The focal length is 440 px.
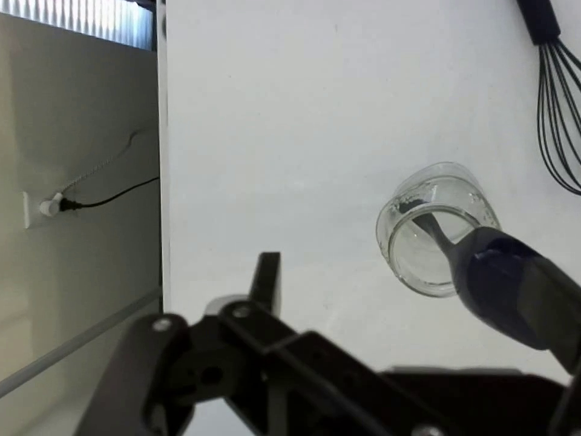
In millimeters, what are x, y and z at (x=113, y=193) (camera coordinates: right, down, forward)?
(-410, -57, 1070)

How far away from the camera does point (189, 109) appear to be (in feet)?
1.68

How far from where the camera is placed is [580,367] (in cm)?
8.6

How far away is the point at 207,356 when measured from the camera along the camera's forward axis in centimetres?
11.1

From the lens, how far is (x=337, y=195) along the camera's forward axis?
473 mm

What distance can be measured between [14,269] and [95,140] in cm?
30.5

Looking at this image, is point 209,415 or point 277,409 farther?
point 209,415

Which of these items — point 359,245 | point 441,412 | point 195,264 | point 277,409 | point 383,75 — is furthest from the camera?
point 195,264

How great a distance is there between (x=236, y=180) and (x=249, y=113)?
0.249 ft

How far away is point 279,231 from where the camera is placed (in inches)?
19.87

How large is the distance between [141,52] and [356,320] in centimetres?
88.2

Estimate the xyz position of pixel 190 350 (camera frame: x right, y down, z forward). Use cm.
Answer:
(-2.4, 3.2, 10.9)

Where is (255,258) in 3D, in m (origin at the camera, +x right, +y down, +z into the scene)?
(-0.040, 0.047, 0.522)

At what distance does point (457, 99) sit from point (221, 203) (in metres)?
0.28

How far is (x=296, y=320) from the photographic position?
520 millimetres

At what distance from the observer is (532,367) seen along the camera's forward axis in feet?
1.42

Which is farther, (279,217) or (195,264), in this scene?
(195,264)

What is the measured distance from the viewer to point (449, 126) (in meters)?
0.42

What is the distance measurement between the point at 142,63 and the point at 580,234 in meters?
1.00

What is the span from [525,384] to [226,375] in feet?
0.23

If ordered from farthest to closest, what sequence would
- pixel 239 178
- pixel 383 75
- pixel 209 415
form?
pixel 209 415 > pixel 239 178 > pixel 383 75

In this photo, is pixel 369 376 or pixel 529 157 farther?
pixel 529 157

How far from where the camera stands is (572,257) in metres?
0.40
